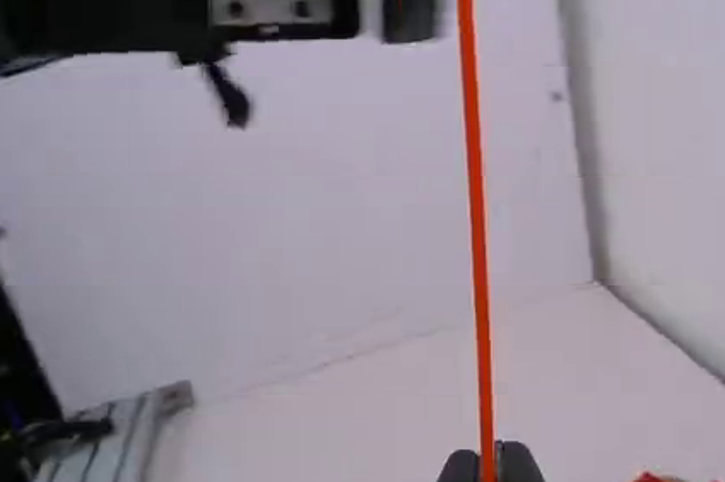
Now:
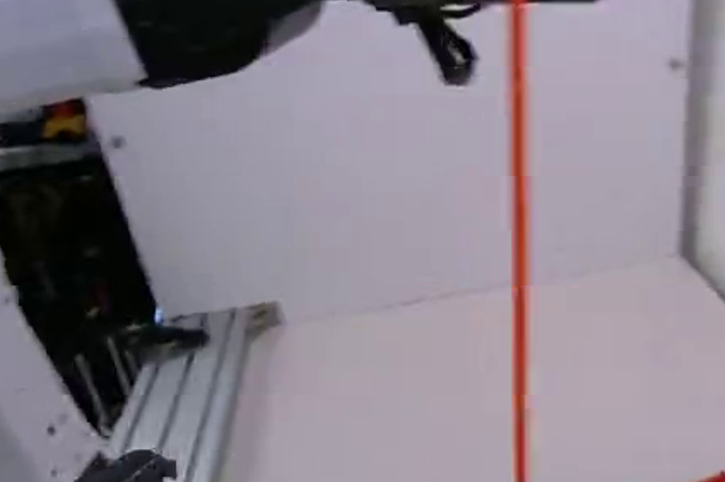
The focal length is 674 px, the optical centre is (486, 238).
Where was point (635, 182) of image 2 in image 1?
[537, 213]
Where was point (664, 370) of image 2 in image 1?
[584, 388]
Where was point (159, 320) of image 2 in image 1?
[64, 419]
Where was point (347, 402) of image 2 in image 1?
[265, 468]
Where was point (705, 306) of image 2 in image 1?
[621, 324]
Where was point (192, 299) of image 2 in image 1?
[97, 390]
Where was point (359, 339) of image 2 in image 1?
[278, 405]
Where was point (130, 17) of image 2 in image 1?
moved
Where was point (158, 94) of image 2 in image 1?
[39, 178]
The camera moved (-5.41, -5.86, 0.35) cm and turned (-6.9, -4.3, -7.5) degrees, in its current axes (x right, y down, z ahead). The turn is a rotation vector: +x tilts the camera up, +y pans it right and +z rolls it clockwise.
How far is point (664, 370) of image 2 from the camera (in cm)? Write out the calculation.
In image 1: (584, 388)
Lens distortion: small
With the camera's turn undone = (584, 388) rotated by (6.9, 4.3, 7.5) degrees = (619, 321)
Parallax in y = 321 − 370 = -49 px
Pixels from centre = 321 − 238 = 83 px
Depth = (focal length × move down − pixels from centre × move ahead) / parallax = (674 × (-5.86) − 83 × 0.35) / (-49) = (-3949.64 − 29.05) / (-49) = -3978.69 / (-49) = 81.2 cm
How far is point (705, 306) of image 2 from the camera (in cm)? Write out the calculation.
In image 1: (621, 324)
Lens distortion: small
With the camera's turn undone = (621, 324) rotated by (6.9, 4.3, 7.5) degrees = (666, 264)
Parallax in y = 264 − 306 = -42 px
Pixels from centre = 264 − 238 = 26 px
Depth = (focal length × move down − pixels from centre × move ahead) / parallax = (674 × (-5.86) − 26 × 0.35) / (-42) = (-3949.64 − 9.1) / (-42) = -3958.74 / (-42) = 94.3 cm
